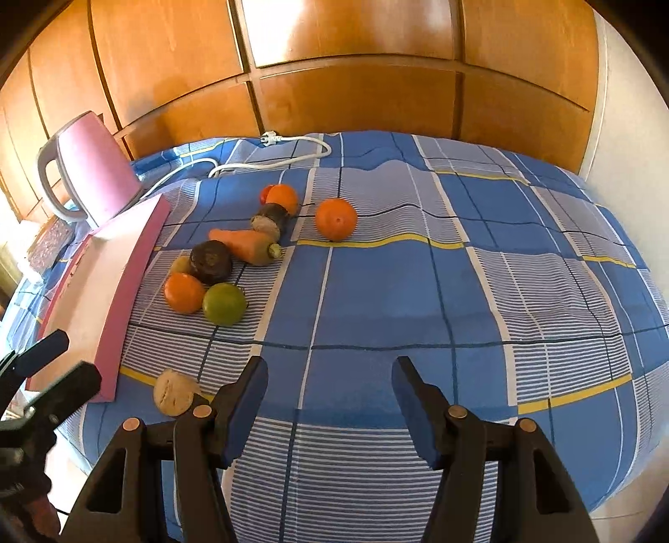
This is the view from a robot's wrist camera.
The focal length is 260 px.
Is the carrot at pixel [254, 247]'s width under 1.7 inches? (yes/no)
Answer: yes
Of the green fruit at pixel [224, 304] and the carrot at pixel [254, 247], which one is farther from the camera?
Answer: carrot
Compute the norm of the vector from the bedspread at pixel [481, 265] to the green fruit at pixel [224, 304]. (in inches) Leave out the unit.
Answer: 8.3
